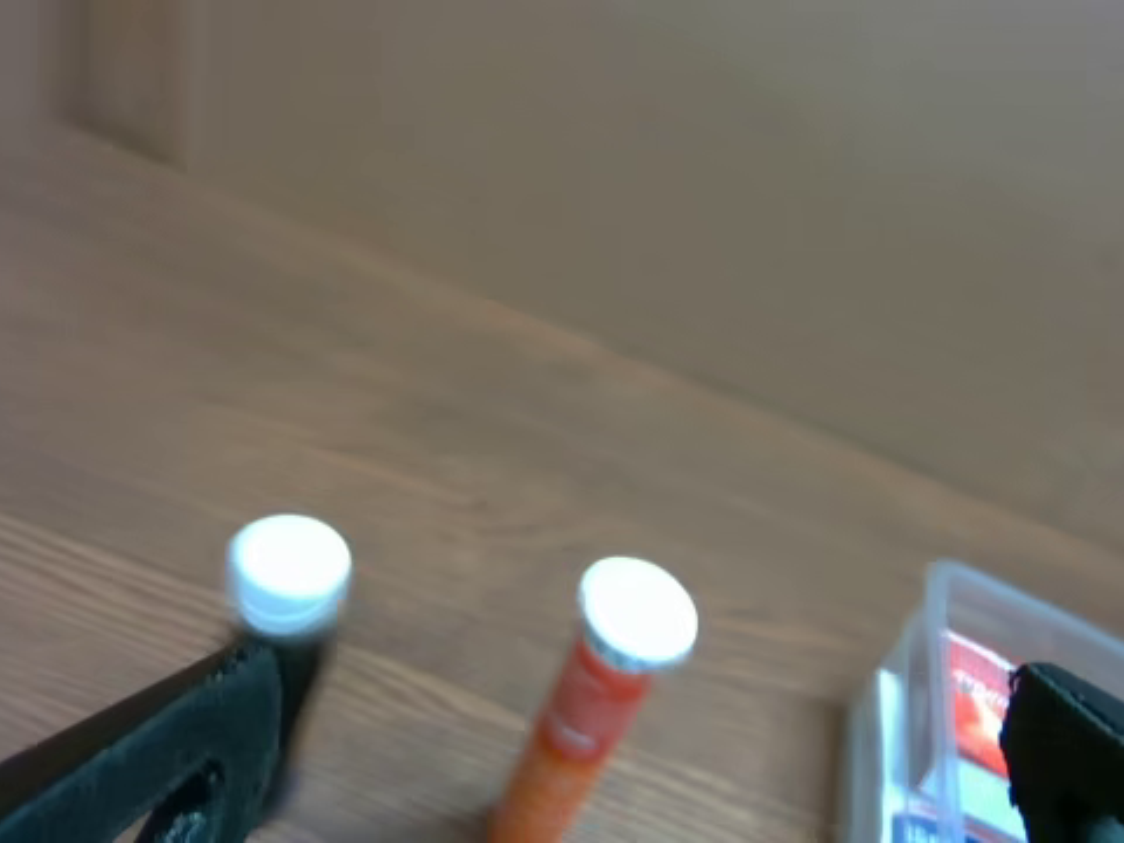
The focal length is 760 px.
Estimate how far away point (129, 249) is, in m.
0.51
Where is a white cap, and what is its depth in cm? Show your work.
Pixel: (291, 553)
Edge pixels: (289, 516), (289, 635)
Span in pixels = 635 - 516 = 119 px
Physical span ≈ 3.5 cm
Depth = focal length * physical span / span in pixels = 760 * 3.5 / 119 = 22.4 cm
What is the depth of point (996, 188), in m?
0.55
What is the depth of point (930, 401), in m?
0.64
